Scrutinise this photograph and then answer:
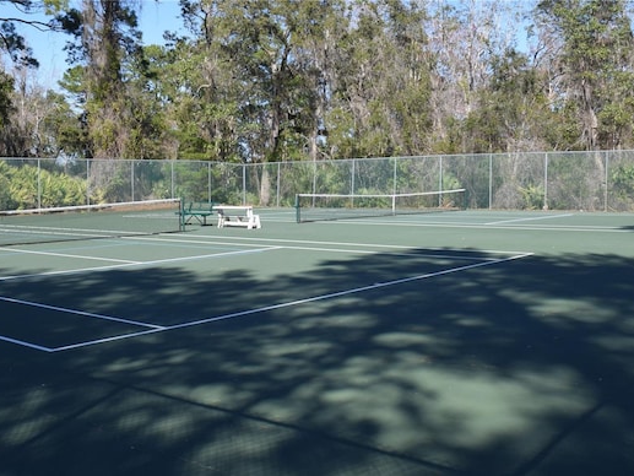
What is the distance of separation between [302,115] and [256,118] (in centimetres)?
265

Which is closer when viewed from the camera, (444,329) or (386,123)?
(444,329)

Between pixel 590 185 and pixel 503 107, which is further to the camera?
pixel 503 107

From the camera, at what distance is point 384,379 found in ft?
18.3

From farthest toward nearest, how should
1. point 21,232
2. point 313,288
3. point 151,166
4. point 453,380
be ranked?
point 151,166 > point 21,232 > point 313,288 > point 453,380

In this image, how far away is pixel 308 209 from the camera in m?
36.4

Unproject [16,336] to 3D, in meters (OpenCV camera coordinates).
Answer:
(-2.93, 0.96, 7.24)

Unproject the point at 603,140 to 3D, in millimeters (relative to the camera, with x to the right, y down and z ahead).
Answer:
(13770, -4678, 35591)

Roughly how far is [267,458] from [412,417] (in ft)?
3.55

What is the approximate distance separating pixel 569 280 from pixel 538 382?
5.48 meters

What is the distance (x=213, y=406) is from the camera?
498cm

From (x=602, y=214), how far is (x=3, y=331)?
83.5ft

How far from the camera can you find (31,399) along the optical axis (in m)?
5.20

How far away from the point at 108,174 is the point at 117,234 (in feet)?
47.9

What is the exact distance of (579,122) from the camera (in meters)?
35.9

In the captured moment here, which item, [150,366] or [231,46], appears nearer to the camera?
[150,366]

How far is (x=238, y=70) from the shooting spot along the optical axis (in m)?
41.4

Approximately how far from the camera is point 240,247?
1622 cm

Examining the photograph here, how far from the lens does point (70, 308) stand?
28.8 feet

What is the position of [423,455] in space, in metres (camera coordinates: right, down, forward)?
(0.58, 1.19, 4.05)

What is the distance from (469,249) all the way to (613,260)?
3.10 metres

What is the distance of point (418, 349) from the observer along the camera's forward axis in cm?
654

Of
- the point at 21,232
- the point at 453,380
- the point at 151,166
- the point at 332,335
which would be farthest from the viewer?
the point at 151,166
